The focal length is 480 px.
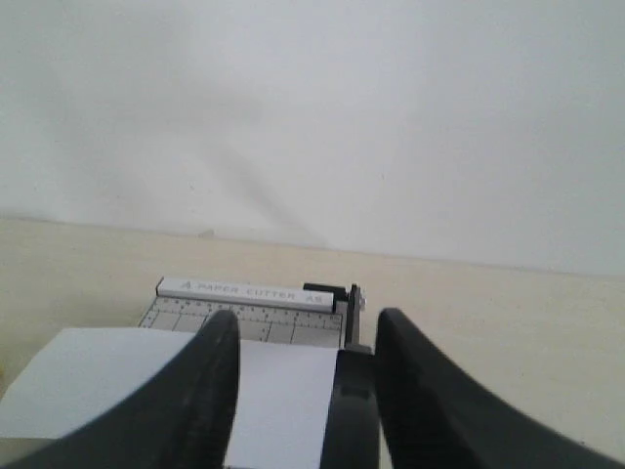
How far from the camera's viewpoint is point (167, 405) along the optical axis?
0.08 m

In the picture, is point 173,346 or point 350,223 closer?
point 173,346

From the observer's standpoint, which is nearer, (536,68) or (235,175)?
(536,68)

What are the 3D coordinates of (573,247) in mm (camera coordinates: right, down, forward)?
(284, 36, 524)

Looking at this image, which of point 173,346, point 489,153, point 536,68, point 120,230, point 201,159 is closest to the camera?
point 173,346

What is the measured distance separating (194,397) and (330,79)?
0.43m

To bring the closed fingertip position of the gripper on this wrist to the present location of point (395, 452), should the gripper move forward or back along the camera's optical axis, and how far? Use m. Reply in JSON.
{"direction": "back", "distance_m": 0.019}

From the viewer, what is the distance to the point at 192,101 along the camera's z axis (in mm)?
517

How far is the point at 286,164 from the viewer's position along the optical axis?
536 mm

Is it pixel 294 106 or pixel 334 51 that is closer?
pixel 334 51

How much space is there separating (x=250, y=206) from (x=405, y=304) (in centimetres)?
21.3

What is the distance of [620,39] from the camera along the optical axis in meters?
0.41

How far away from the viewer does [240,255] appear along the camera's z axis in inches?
22.75

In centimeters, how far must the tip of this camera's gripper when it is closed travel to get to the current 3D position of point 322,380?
25.9

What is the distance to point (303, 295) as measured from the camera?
437mm

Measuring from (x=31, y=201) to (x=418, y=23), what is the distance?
0.52 metres

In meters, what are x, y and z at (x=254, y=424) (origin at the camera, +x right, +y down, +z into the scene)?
(-0.038, 0.143, 0.329)

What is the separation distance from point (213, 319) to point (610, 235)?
0.52m

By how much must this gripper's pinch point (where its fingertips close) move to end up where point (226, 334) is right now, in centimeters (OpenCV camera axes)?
(-1.7, -0.7, -1.9)

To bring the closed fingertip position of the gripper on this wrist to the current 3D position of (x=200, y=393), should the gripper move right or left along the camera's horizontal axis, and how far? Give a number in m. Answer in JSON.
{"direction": "left", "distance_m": 0.018}

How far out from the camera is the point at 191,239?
0.61m

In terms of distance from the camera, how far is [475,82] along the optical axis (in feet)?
1.49

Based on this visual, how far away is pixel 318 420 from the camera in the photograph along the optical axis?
0.33 metres

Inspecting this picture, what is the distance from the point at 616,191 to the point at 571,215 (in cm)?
4.6

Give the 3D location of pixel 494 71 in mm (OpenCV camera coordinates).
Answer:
(170, -131, 447)

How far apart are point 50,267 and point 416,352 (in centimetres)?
56.6

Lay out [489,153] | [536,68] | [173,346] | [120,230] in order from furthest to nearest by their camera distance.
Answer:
[120,230], [489,153], [536,68], [173,346]
